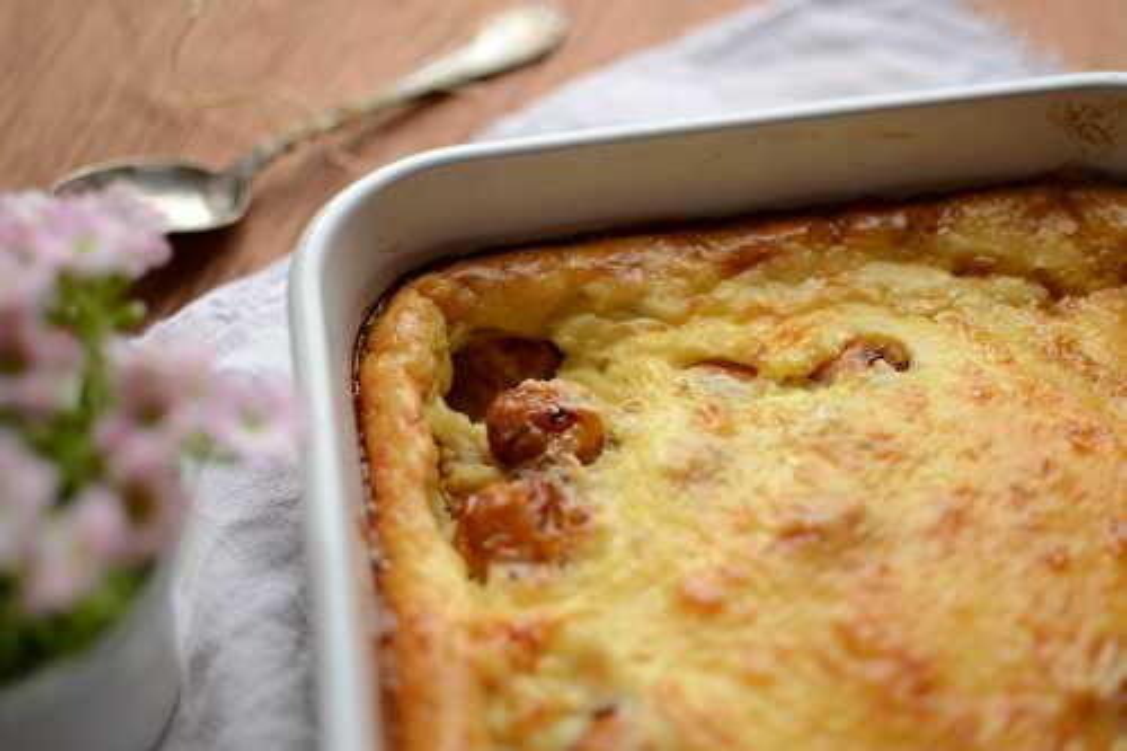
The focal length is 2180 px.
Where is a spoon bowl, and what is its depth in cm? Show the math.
Pixel: (172, 190)
Endpoints: (59, 181), (249, 204)
Span in pixels = √((249 - 59)² + (204 - 181)²) = 191 px
Actual span ≈ 5.8 cm
Depth = focal length · actual span / span in pixels = 2180 · 5.8 / 191 = 66.2 cm
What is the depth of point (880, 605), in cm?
50.9
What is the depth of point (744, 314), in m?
0.575
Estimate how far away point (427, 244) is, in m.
0.583
